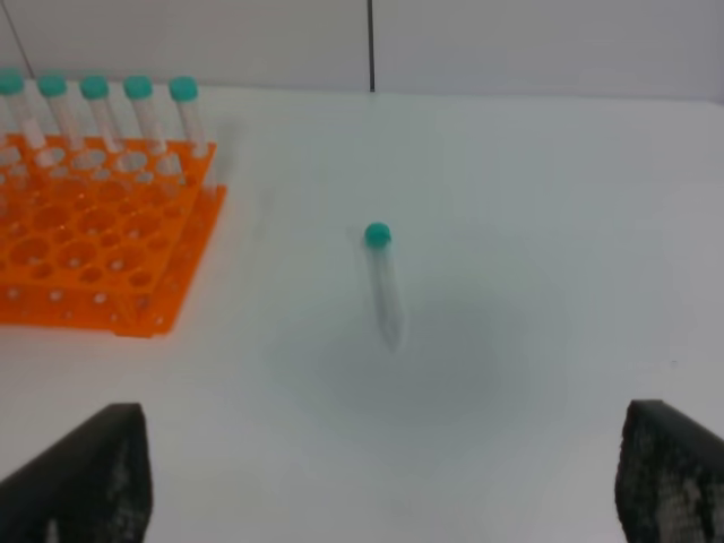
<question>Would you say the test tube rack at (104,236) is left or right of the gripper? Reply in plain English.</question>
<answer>For the test tube rack, it's left.</answer>
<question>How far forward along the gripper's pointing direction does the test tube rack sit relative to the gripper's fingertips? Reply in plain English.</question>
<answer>Approximately 0.366 m.</answer>
